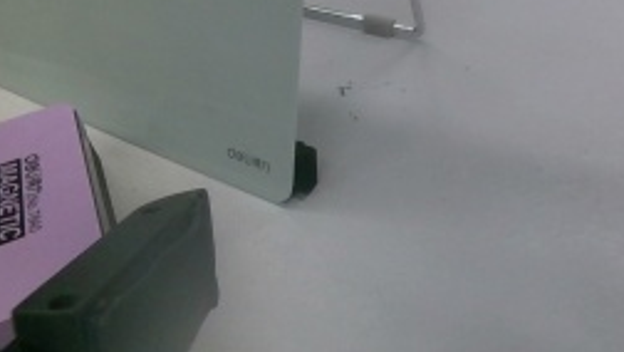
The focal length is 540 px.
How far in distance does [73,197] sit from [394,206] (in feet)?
0.360

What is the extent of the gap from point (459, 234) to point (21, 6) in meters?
0.239

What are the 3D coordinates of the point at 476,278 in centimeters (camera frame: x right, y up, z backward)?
(5.4, -3.4, -17.0)

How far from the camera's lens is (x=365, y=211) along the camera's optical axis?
0.201 m

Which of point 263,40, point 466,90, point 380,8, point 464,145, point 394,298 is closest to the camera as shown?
point 394,298

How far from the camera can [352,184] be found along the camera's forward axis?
214mm

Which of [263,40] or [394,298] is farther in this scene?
[263,40]

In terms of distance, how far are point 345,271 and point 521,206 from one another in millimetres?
68

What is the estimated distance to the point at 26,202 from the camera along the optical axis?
195 mm

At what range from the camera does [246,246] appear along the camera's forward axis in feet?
0.656

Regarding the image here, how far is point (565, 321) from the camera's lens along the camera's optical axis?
5.98 inches

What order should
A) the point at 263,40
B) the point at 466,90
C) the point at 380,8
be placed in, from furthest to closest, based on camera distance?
the point at 380,8 → the point at 466,90 → the point at 263,40

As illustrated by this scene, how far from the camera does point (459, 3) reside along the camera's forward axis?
317mm

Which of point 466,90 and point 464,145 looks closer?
point 464,145

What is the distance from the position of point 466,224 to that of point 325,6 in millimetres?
208

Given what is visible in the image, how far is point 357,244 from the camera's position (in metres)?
0.190

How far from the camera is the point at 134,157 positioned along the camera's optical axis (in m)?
0.253

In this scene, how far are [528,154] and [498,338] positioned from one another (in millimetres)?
86

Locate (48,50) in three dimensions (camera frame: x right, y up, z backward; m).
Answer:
(-0.125, 0.060, -0.282)

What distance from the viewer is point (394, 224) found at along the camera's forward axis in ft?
0.637

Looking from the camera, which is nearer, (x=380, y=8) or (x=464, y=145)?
(x=464, y=145)

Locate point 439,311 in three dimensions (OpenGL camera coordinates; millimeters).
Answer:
(40, -42, -164)

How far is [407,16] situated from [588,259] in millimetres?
199
